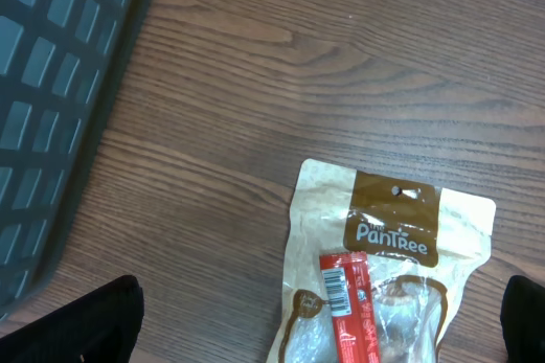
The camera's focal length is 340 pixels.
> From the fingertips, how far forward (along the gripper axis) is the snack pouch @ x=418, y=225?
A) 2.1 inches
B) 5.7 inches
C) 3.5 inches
B
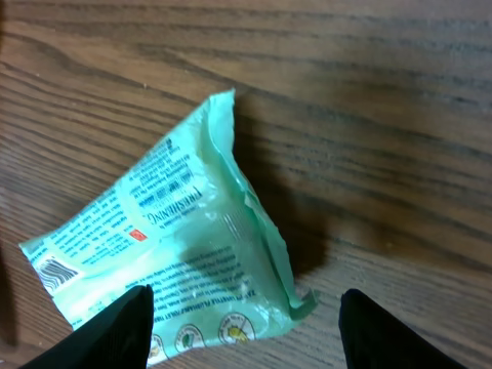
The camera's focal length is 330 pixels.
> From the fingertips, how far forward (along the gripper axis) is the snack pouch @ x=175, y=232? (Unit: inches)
0.8 inches
